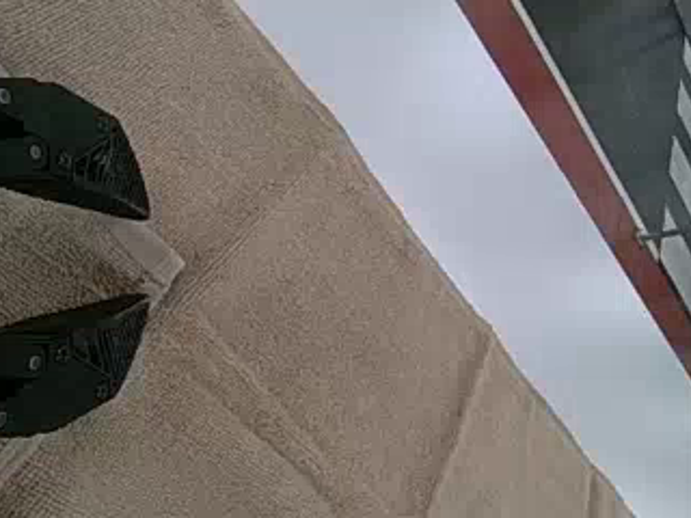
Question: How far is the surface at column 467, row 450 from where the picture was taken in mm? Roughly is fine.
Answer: 334 mm

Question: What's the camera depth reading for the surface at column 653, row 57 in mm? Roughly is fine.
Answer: 4212 mm

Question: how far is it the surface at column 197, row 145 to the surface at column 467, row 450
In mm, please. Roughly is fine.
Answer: 269 mm

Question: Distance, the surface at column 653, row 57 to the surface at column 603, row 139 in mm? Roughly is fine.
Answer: 1811 mm

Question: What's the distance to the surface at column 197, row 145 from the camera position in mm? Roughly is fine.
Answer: 240 mm

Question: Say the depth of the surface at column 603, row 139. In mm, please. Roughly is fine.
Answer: 3079 mm

